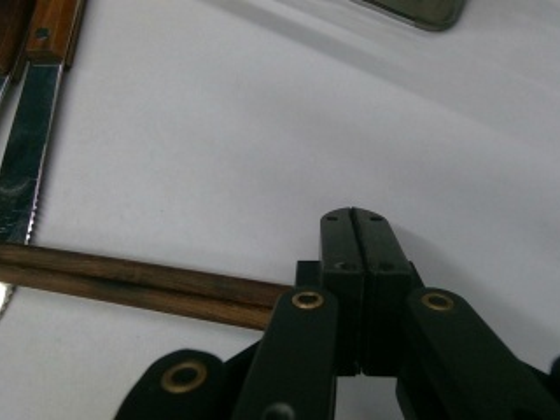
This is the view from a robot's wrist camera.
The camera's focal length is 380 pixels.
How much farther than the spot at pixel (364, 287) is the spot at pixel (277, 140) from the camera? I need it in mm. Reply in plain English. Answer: Behind the spot at pixel (364, 287), at a greater camera distance, sits the spot at pixel (277, 140), by 60 mm.
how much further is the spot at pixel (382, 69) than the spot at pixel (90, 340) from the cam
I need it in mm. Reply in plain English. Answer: Behind the spot at pixel (90, 340), at a greater camera distance, sits the spot at pixel (382, 69), by 24 mm.
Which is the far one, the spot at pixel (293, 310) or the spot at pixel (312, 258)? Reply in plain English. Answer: When the spot at pixel (293, 310) and the spot at pixel (312, 258) are compared by camera distance, the farther is the spot at pixel (312, 258).
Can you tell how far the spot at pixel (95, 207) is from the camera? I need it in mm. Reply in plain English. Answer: The depth at the spot at pixel (95, 207) is 131 mm.
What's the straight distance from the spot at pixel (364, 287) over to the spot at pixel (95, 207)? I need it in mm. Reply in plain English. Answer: Taking depth into account, the spot at pixel (364, 287) and the spot at pixel (95, 207) are 97 mm apart.
